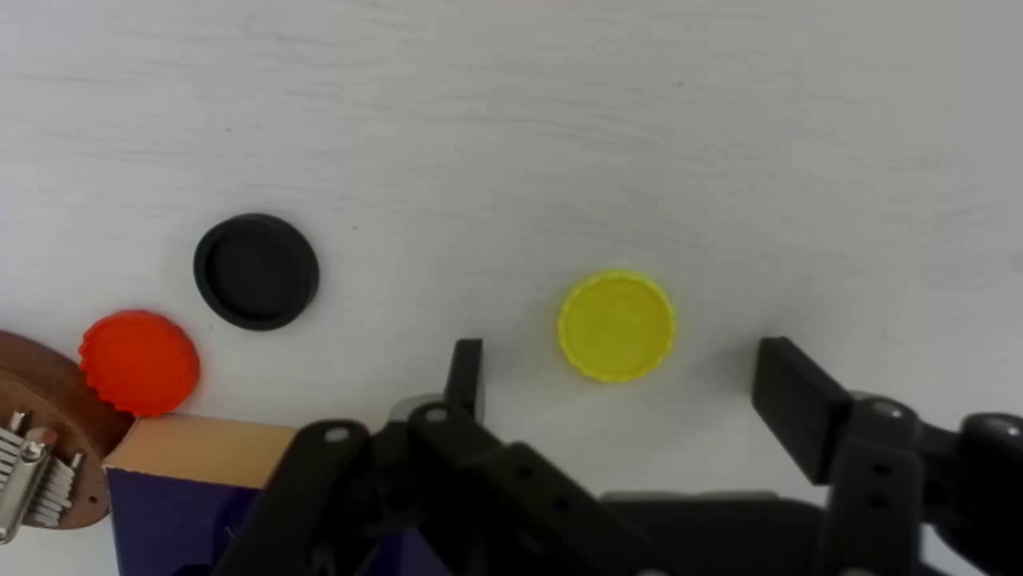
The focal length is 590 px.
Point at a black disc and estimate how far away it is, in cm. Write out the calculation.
Position in the image: (256, 272)
Edge pixels: (223, 221), (290, 322)
Size in the image = sqrt((290 - 223)^2 + (322 - 221)^2) = 121 px
True size: about 3.2 cm
Distance = focal length * true size / size in the image = 590 * 3.2 / 121 = 15.6 cm
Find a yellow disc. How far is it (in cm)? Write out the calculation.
Position in the image: (615, 326)
Edge pixels: (556, 326), (674, 326)
Size in the image = 674 - 556 = 118 px
True size: about 3.2 cm
Distance = focal length * true size / size in the image = 590 * 3.2 / 118 = 16.0 cm
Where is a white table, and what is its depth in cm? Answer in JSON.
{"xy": [560, 120], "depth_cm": 14.8}
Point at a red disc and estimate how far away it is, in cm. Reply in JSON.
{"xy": [140, 363], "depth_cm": 17.1}
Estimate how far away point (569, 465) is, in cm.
18.2
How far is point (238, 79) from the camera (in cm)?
14.8
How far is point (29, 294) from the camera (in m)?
0.170
